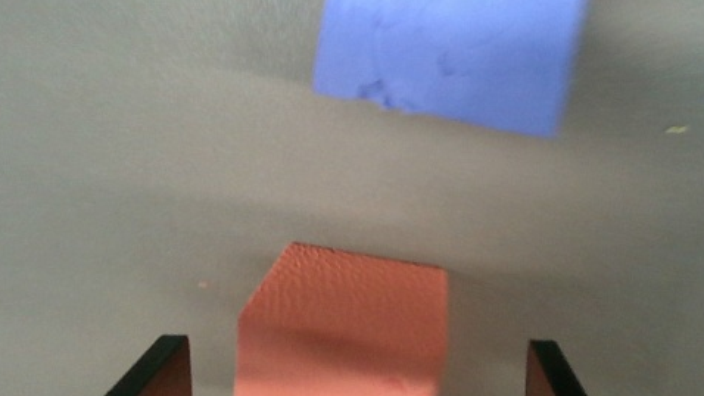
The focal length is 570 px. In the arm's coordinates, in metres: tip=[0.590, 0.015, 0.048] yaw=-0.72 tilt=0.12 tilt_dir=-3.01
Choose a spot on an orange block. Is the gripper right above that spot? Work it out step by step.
Orange block: pixel (339, 379)
Going straight down, the gripper lands at: (359, 372)
Error right in the image ≈ -0.004 m
Error up in the image ≈ 0.003 m
Image right, in the arm's axes = (cos(yaw), sin(yaw)) = (cos(-0.72), sin(-0.72)) = (0.752, -0.659)
Image up, in the arm's axes = (-sin(yaw), cos(yaw)) = (0.659, 0.752)
Move = error right · image right + error up · image up = -0.004 · (0.752, -0.659) + 0.003 · (0.659, 0.752) = (-0.001, 0.005) m
Target = tip + move = (0.590, 0.015) + (-0.001, 0.005) = (0.589, 0.020) m
Length of the move = √((-0.001)² + 0.005²) = 0.005 m
Lined up (within 0.02 m)? 0.005 < 0.02, so yes
